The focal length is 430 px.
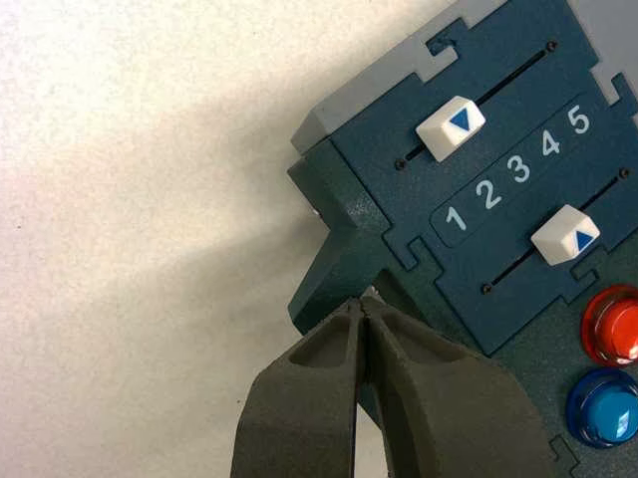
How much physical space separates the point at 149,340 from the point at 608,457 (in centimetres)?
21.2

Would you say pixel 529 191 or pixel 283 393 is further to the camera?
pixel 529 191

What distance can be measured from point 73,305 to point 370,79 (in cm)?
17.8

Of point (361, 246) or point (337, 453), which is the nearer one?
point (337, 453)

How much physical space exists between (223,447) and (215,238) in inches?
4.48

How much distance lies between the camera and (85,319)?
216 millimetres

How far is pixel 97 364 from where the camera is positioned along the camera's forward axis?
219 mm

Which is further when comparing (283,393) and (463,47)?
(463,47)

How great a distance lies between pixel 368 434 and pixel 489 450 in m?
0.191

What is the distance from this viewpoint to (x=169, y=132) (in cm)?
21.3

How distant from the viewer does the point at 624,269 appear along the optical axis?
15.8cm

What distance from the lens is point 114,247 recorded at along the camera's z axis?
0.704 ft

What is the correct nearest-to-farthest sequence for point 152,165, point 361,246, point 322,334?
point 322,334 < point 361,246 < point 152,165

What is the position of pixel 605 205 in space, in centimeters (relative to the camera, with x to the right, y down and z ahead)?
(10.6, -1.2, 15.5)

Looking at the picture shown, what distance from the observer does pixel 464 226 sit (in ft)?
0.473

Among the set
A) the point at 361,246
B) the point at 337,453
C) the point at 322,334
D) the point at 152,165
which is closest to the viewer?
the point at 337,453

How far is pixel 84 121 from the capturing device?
20.7cm

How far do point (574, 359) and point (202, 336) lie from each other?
0.170m

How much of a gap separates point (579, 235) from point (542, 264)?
0.016 meters

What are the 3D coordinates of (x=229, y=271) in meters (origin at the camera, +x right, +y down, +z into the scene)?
(-0.046, 0.017, 0.224)

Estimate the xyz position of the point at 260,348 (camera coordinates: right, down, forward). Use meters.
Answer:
(-0.031, 0.058, 0.231)

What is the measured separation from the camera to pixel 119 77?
0.681 ft

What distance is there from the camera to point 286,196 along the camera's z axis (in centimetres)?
22.5
